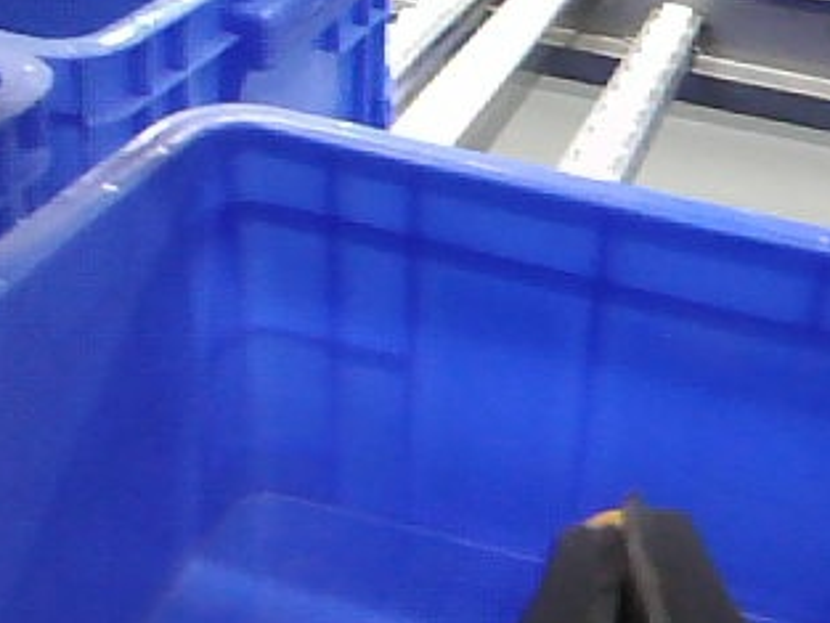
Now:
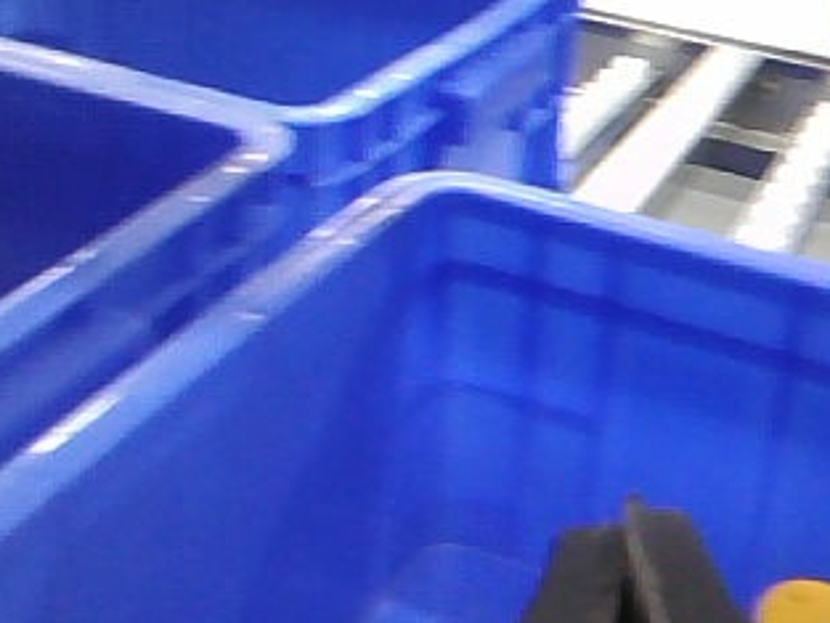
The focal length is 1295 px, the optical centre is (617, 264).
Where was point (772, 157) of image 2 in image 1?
[615, 63]
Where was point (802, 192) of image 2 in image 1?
[642, 98]
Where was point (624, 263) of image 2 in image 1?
[425, 195]
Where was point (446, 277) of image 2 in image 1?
[235, 218]
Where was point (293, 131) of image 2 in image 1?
[59, 66]
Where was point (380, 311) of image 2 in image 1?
[160, 260]
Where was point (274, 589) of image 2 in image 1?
[61, 561]
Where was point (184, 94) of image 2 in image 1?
out of view
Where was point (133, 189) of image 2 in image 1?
out of view
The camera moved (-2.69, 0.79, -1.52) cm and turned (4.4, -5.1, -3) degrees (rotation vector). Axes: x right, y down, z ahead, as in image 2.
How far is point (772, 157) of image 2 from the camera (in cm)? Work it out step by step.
Match in image 1: (615, 63)
Lens distortion: small
Corrected for the turn = (615, 63) rotated by (-4.4, 5.1, 3) degrees = (738, 166)
Parallax in x = 738 − 772 = -34 px
Pixels from centre = 738 − 617 = 121 px
Depth = (focal length × move right − pixels from centre × move ahead) ÷ parallax = (1295 × (-2.69) − 121 × (-1.52)) ÷ (-34) = (-3483.55 − (-183.92)) ÷ (-34) = -3299.63 ÷ (-34) = 97.0 cm
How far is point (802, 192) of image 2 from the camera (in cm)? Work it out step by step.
Match in image 1: (642, 98)
Lens distortion: small
Corrected for the turn = (642, 98) rotated by (-4.4, 5.1, 3) degrees = (763, 202)
Parallax in x = 763 − 802 = -39 px
Pixels from centre = 763 − 617 = 146 px
Depth = (focal length × move right − pixels from centre × move ahead) ÷ parallax = (1295 × (-2.69) − 146 × (-1.52)) ÷ (-39) = (-3483.55 − (-221.92)) ÷ (-39) = -3261.63 ÷ (-39) = 83.6 cm
